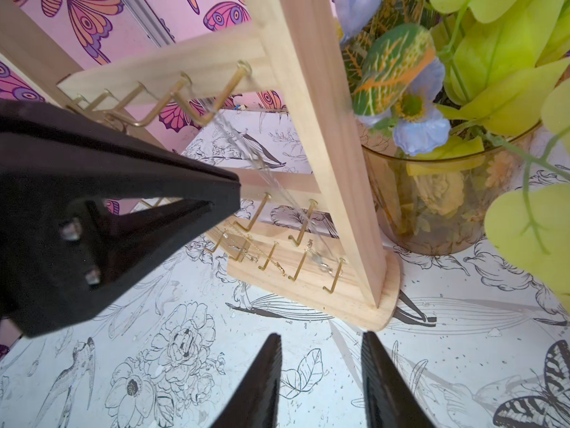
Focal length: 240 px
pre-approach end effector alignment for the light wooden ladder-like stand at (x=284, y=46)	Left by 12 mm, then up by 97 mm
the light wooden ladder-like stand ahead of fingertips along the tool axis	28 mm
